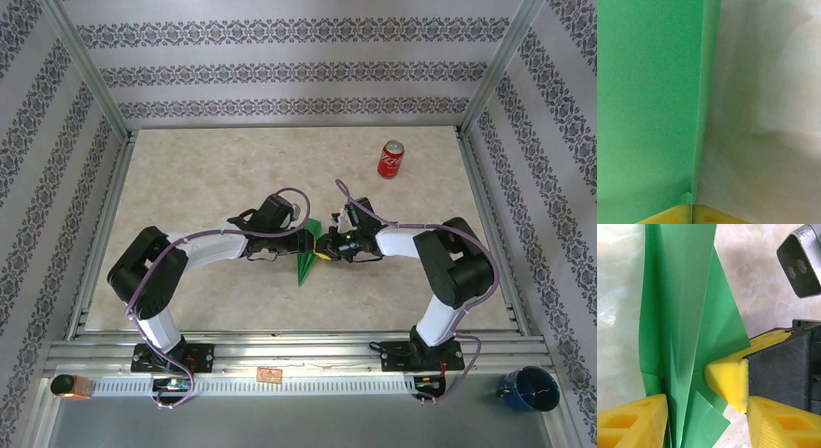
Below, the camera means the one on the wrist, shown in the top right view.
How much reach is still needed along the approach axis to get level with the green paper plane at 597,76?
0.4 inches
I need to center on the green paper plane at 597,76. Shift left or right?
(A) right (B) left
B
